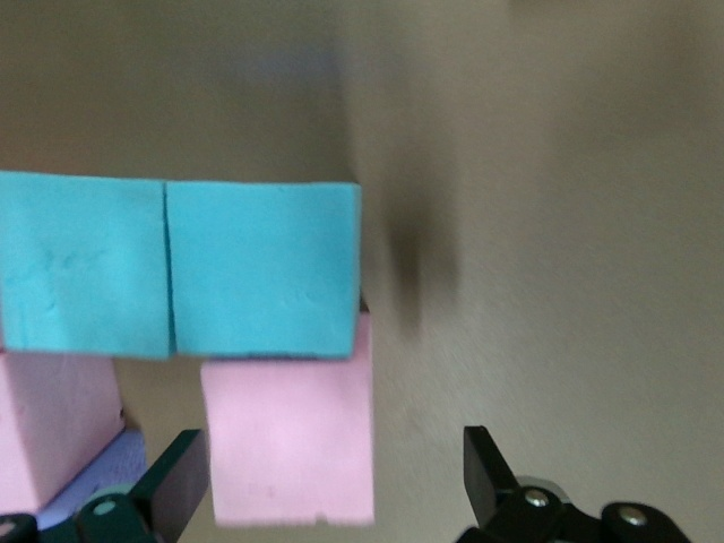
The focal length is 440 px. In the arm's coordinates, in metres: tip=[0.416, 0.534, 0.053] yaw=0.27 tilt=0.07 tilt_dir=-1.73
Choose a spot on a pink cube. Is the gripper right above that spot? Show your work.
Pink cube: pixel (290, 436)
Going straight down, the gripper lands at: (335, 432)
Gap right in the image ≈ -0.016 m
Gap up in the image ≈ 0.002 m
Image right, in the arm's axes = (cos(yaw), sin(yaw)) = (cos(0.27), sin(0.27)) = (0.964, 0.267)
Image up, in the arm's axes = (-sin(yaw), cos(yaw)) = (-0.267, 0.964)
Move = gap right · image right + gap up · image up = -0.016 · (0.964, 0.267) + 0.002 · (-0.267, 0.964) = (-0.016, -0.002) m
Target = tip + move = (0.416, 0.534) + (-0.016, -0.002) = (0.400, 0.532) m
Distance to move = √((-0.016)² + (-0.002)²) = 0.016 m
Lined up (within 0.02 m)? 0.016 < 0.02, so yes
